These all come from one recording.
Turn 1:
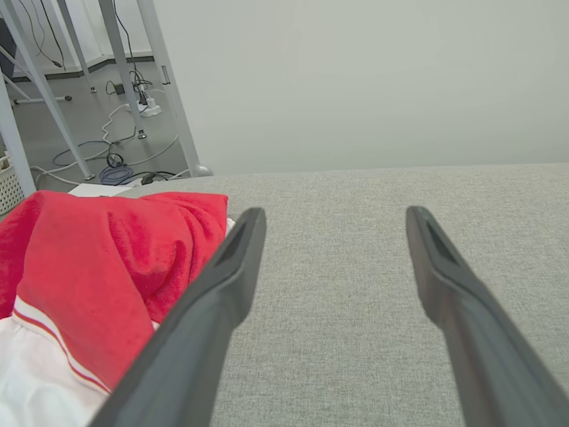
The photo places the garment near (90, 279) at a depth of 23.3 centimeters.
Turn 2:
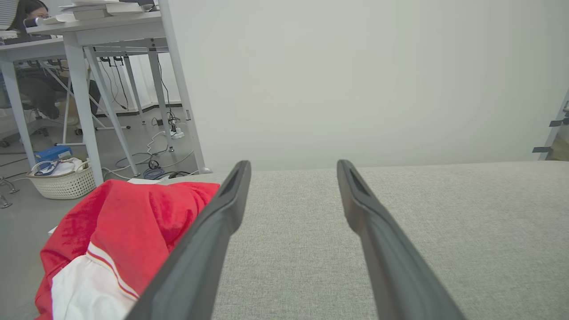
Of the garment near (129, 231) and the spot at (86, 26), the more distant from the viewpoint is the spot at (86, 26).
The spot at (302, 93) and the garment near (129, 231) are 54.4 centimeters apart.
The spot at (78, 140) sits 192.8 centimeters from the camera.
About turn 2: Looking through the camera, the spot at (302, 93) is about 65.0 centimeters away.
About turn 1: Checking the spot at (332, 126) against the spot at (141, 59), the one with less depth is the spot at (332, 126).
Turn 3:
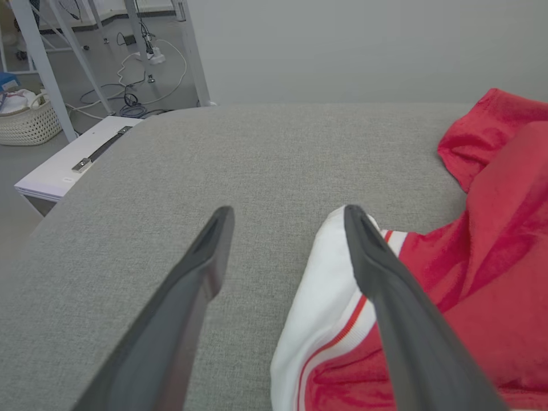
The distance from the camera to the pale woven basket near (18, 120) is 100.1 centimeters.
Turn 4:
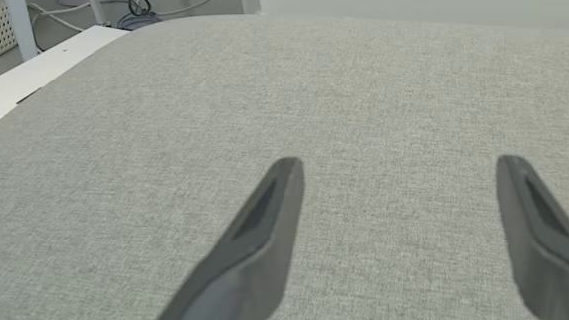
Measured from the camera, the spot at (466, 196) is 23.2 centimeters away.
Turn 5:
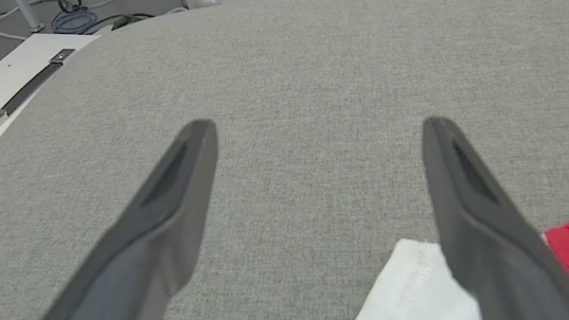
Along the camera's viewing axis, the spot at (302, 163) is 28.4 centimeters out.
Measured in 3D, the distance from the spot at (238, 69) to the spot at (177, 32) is 10.5 centimeters.
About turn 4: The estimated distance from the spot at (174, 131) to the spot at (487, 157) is 18.9 centimeters.
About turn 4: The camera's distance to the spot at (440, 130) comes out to 27.2 centimeters.
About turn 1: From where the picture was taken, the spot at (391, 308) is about 26.7 centimeters away.
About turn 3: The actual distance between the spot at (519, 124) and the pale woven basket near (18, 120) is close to 142.8 centimeters.
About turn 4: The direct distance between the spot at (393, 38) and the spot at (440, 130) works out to 13.8 centimeters.
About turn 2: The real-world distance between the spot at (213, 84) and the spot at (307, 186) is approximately 44.3 centimeters.
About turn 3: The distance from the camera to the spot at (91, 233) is 26.0 centimeters.
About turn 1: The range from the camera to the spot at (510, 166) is 42.8 centimeters.
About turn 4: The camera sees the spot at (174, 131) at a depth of 31.7 centimeters.
